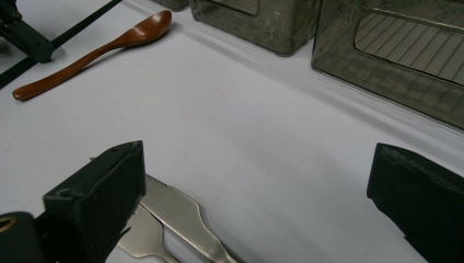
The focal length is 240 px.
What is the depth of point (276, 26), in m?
0.215
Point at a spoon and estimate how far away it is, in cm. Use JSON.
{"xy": [152, 27], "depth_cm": 26.7}
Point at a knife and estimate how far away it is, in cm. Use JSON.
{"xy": [171, 206], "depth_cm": 14.5}
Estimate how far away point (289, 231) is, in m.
0.131
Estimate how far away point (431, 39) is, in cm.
17.8
